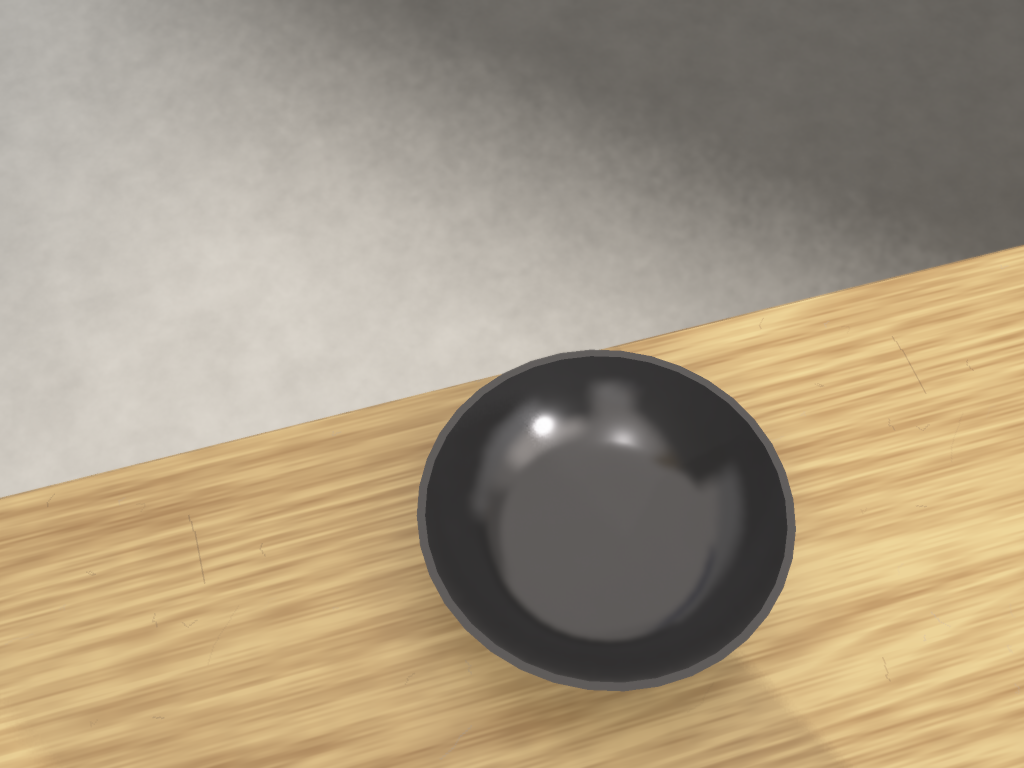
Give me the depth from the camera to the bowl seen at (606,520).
1.7 feet
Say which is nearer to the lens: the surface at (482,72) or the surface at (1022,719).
the surface at (1022,719)
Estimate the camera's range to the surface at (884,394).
1.8 feet
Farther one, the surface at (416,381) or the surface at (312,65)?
the surface at (312,65)
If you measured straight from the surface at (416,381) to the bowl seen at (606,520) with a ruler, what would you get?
3.8 feet
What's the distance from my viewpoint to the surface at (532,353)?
5.5 feet
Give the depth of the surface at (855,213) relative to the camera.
5.9 feet
